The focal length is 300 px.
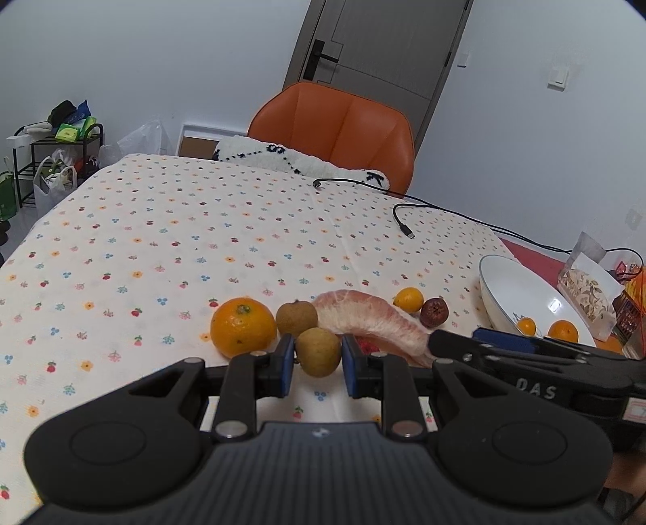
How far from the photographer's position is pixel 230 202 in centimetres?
33.9

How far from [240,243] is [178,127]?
153.2 cm

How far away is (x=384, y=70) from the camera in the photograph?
1.393m

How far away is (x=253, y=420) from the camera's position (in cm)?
6.4

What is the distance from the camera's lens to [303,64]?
4.322 ft

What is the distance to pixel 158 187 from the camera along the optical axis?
12.59 inches

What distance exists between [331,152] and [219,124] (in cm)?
94.4

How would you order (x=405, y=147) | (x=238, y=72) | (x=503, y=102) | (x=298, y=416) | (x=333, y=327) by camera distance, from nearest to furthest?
1. (x=298, y=416)
2. (x=333, y=327)
3. (x=405, y=147)
4. (x=503, y=102)
5. (x=238, y=72)

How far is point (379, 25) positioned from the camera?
1.215 m

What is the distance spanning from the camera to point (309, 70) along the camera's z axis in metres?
1.346

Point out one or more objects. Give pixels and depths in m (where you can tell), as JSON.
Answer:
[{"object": "snack bag", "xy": [589, 291]}, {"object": "peeled pomelo segment", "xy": [370, 318], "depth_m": 0.201}, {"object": "small kumquat", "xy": [408, 300], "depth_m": 0.253}, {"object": "orange chair", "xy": [334, 129], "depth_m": 0.831}, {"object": "brown longan", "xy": [318, 351], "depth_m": 0.142}, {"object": "dark red fruit", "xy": [434, 312], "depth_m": 0.248}]

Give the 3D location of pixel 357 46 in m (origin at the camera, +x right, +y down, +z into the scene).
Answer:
(0.199, -1.209, 1.287)

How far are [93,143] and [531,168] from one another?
212.6 cm

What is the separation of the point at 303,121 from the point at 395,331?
0.782 meters

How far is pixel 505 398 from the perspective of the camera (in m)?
0.063

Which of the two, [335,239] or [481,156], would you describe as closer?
[335,239]

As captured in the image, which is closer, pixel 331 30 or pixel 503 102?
pixel 503 102

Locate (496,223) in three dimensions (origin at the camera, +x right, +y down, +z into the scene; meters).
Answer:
(0.746, -0.195, 1.111)
